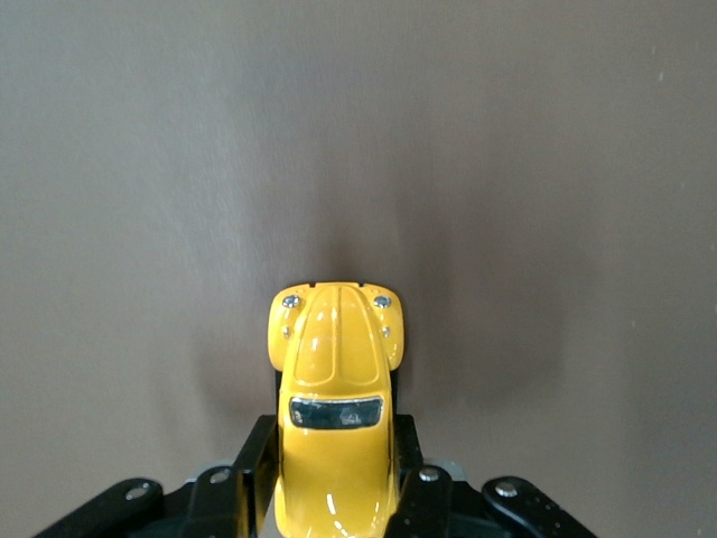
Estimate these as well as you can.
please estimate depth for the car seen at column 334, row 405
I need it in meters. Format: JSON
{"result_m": 0.139}
